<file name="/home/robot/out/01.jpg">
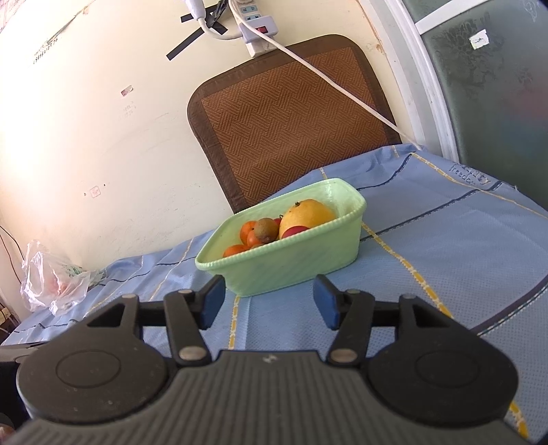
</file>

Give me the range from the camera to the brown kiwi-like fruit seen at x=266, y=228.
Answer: Around 266 mm.
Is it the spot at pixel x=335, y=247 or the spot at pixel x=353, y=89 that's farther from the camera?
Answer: The spot at pixel x=353, y=89 lies farther out.
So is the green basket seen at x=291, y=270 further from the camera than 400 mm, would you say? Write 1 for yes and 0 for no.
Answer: 0
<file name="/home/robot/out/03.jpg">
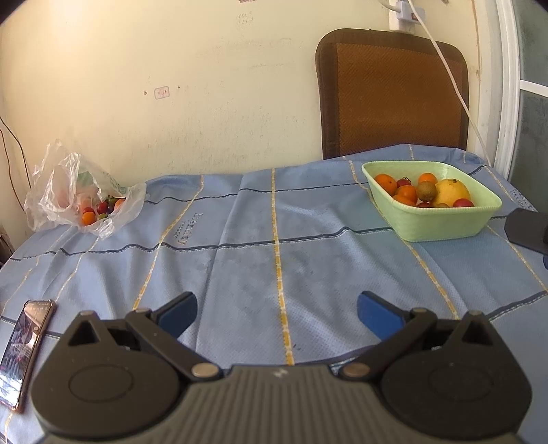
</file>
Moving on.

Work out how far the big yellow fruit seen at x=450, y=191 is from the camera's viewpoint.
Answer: Its depth is about 271 mm.
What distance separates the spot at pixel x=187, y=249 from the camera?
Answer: 305 mm.
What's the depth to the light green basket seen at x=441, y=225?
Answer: 248 mm from the camera.
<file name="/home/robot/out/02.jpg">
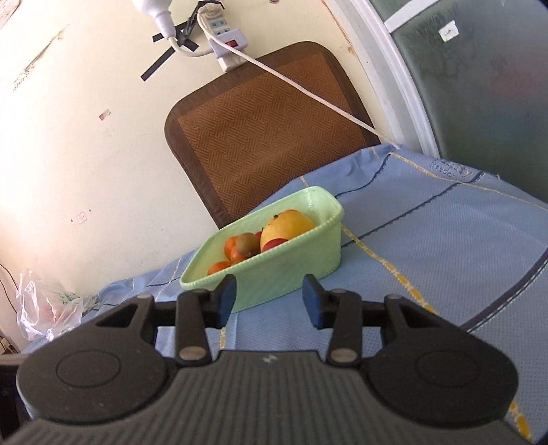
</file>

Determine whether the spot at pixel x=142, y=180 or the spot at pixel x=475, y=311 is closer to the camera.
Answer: Looks like the spot at pixel x=475, y=311.
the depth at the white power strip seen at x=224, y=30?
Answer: Depth: 393 mm.
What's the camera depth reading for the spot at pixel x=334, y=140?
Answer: I'd estimate 483 mm.
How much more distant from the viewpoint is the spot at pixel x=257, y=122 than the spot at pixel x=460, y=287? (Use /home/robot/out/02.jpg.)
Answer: Approximately 337 mm.
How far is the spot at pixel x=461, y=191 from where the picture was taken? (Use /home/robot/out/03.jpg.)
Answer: Estimated at 264 mm.
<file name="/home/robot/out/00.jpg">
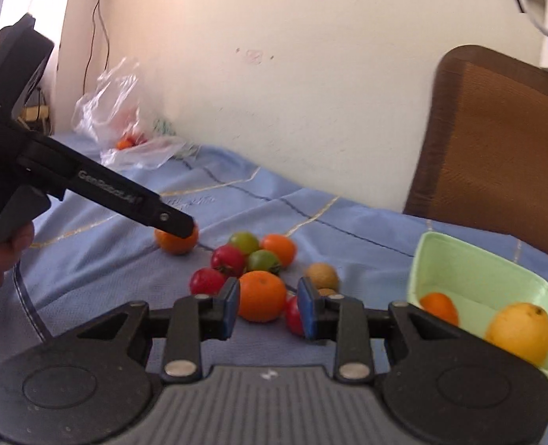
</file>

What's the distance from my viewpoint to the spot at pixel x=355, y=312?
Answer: The depth is 89 mm.
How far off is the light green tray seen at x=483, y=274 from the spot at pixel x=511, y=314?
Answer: Around 98 mm.
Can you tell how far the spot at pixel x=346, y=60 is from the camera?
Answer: The camera is 401 mm from the spot at pixel x=346, y=60.
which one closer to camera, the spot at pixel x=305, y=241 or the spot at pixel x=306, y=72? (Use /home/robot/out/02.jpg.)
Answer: Should be the spot at pixel x=305, y=241.
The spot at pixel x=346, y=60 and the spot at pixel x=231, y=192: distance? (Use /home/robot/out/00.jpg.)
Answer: Somewhere around 274 mm.
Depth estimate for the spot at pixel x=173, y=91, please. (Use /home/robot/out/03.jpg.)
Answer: Around 429 mm.
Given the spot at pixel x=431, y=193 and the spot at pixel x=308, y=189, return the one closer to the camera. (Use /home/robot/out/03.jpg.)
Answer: The nearer one is the spot at pixel x=431, y=193.
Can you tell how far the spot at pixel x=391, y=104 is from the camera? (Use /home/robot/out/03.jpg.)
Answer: Maybe 443 mm.
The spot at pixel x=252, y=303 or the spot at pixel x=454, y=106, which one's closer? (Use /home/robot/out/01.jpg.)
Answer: The spot at pixel x=252, y=303 sits closer.
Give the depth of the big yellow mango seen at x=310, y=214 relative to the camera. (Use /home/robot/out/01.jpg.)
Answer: Roughly 241 mm from the viewpoint.
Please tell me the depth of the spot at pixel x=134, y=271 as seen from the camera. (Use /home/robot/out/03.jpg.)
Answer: About 273 mm from the camera.
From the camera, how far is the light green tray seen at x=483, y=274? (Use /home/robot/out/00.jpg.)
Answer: I'd estimate 245 mm.
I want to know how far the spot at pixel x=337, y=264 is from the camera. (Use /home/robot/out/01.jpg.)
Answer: 223 mm.
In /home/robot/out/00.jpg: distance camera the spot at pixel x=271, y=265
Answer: 226 mm, roughly.
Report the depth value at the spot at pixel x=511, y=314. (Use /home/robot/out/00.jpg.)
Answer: Close to 157 mm.
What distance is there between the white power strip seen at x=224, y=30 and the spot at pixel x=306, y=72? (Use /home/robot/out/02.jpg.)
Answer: Close to 185 mm.
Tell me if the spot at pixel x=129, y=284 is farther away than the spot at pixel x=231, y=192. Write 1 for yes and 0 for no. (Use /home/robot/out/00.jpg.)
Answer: 0
